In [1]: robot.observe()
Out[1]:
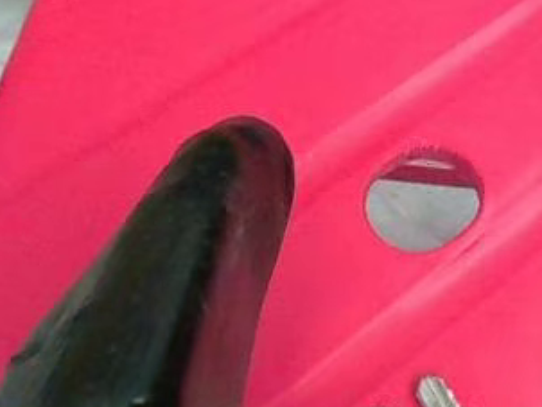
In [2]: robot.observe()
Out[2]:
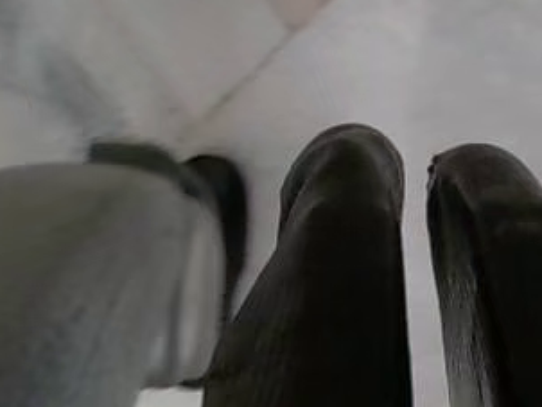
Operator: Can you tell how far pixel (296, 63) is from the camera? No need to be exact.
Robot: About 615 mm
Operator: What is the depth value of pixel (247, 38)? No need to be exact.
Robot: About 616 mm
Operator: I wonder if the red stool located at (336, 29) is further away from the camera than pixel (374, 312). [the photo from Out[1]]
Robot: Yes
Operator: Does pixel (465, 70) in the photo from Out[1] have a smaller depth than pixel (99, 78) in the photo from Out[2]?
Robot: Yes
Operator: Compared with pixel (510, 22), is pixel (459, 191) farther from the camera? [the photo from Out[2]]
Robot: No
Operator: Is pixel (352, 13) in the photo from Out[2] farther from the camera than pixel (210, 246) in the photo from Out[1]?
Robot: Yes
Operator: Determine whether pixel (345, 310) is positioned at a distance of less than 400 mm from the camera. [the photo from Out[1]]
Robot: Yes
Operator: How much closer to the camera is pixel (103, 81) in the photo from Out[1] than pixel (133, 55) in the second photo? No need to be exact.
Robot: 410 mm
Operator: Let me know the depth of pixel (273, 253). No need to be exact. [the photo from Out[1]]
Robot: About 94 mm
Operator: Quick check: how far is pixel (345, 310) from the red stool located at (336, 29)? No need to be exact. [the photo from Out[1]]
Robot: About 86 mm
